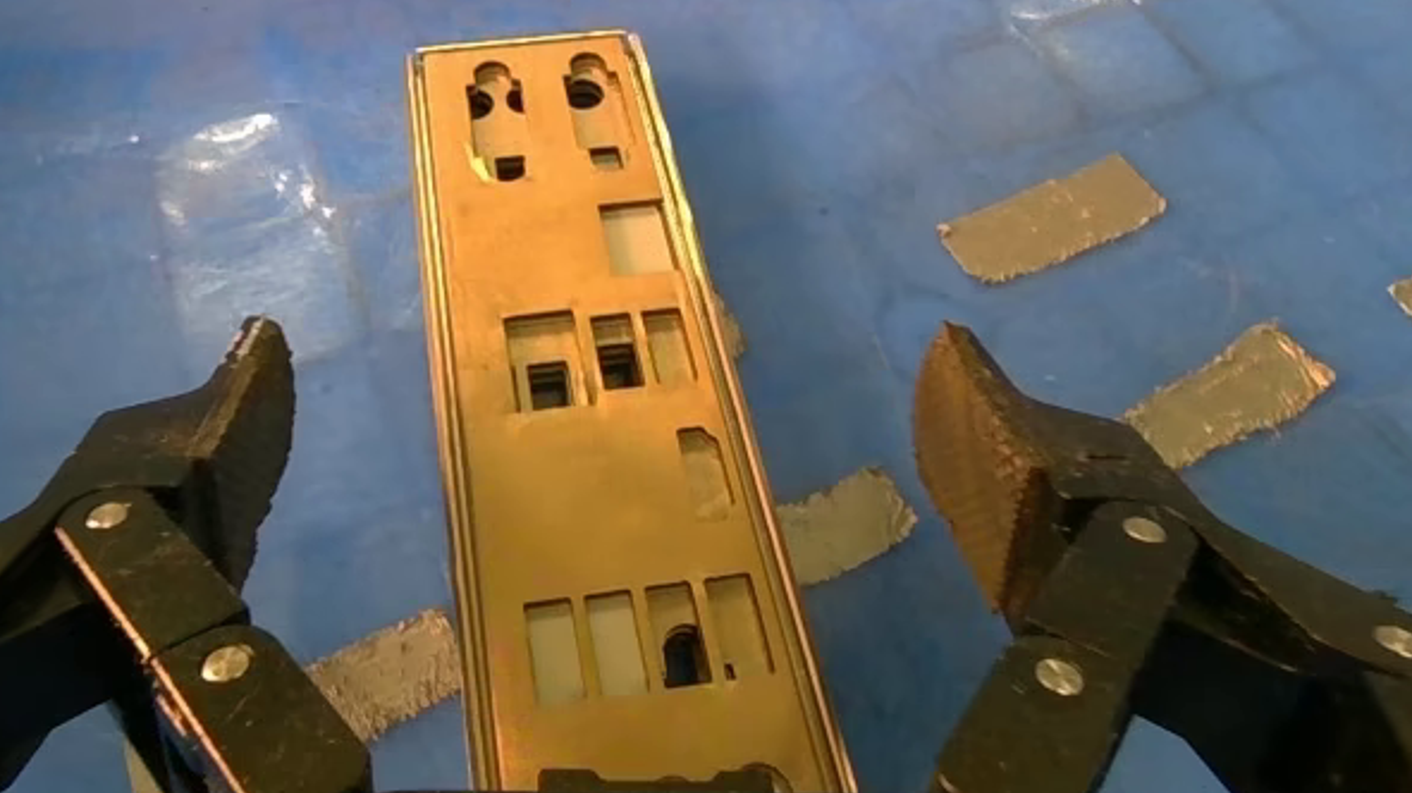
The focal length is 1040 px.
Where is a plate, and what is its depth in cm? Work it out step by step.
Pixel: (603, 435)
Opposite edges: (439, 439), (744, 408)
Size in the image = √((744 - 439)² + (439 - 408)²) = 307 px
Real size ≈ 4.7 cm
Depth = focal length · real size / size in the image = 1040 · 4.7 / 307 = 15.9 cm
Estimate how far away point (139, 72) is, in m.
0.223
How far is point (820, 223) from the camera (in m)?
0.200
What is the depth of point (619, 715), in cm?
13.5
